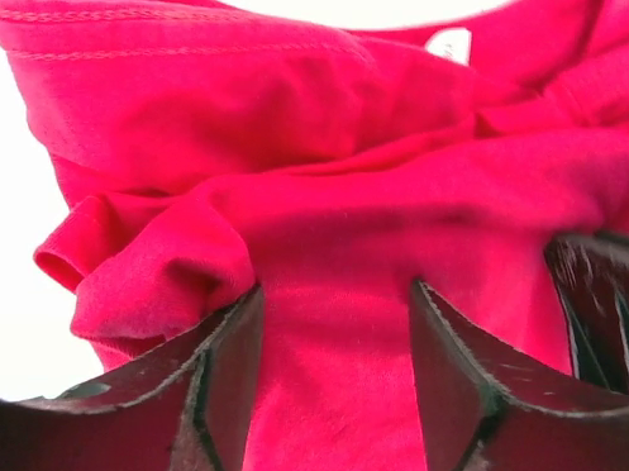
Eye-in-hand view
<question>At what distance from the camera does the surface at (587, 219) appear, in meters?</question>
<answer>0.157</answer>
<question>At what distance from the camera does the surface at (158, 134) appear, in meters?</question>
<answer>0.120</answer>
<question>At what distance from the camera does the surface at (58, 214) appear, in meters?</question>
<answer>0.146</answer>
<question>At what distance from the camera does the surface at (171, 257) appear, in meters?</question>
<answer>0.104</answer>
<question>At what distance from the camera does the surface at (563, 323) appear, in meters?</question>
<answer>0.166</answer>
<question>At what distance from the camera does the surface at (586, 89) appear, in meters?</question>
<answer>0.158</answer>
